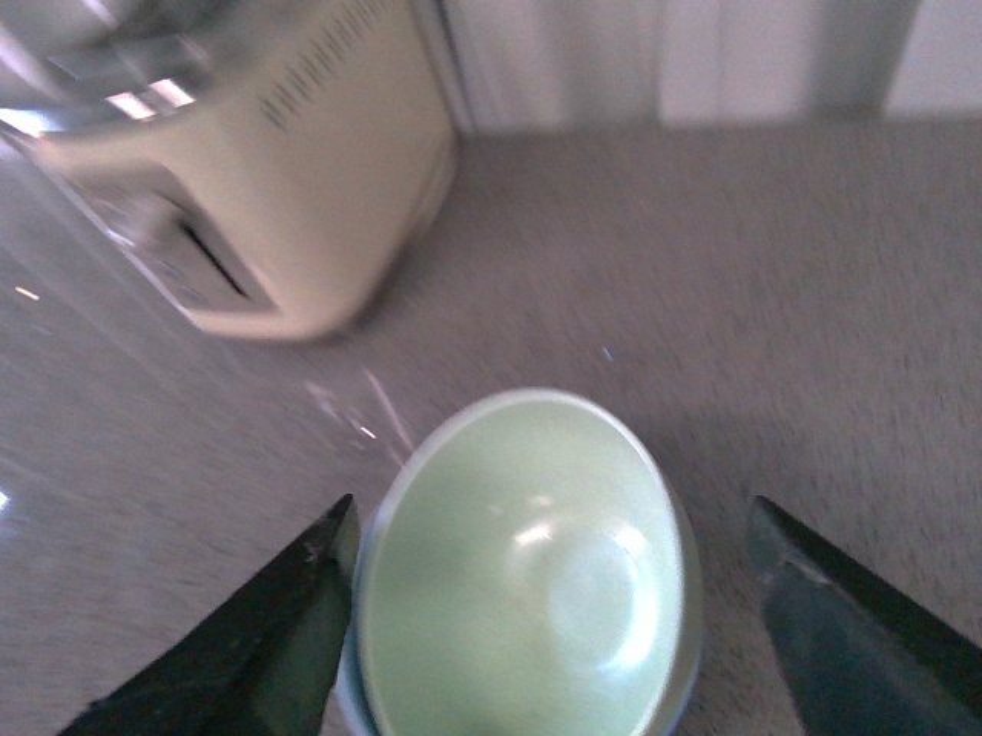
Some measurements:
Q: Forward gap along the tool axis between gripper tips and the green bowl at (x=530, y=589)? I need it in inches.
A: Roughly 3.7 in
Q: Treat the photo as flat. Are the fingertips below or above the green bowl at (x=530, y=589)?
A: Above
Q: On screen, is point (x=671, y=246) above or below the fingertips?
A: Above
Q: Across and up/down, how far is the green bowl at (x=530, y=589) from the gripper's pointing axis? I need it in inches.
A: Right 0.3 in / down 5.0 in
